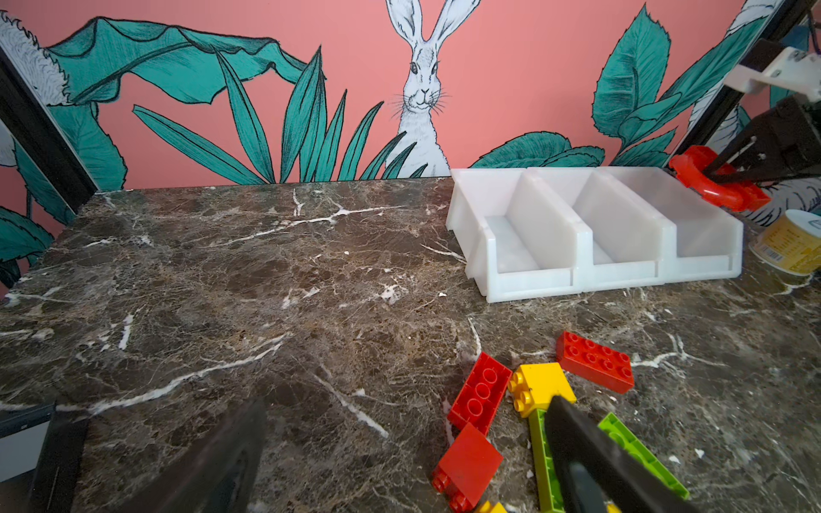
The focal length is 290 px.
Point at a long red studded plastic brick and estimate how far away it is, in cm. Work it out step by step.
Position in the image: (586, 358)
Edges: (588, 380), (602, 345)
Size in pixels = sqrt((602 - 588)**2 + (380 - 345)**2) = 38 px
Physical size ~ 3.6 cm
Distance from the camera = focal length * physical size / size in pixels = 290 * 3.6 / 38 = 27.5 cm
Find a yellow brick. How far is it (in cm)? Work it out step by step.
Position in the image: (537, 381)
Edges: (513, 394), (566, 378)
Size in pixels = sqrt((566 - 513)**2 + (394 - 378)**2) = 55 px
Physical size ~ 4.8 cm
Distance from the camera = focal length * physical size / size in pixels = 290 * 4.8 / 55 = 25.3 cm
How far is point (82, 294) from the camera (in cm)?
30.8
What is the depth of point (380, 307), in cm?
33.1
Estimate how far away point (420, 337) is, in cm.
30.8
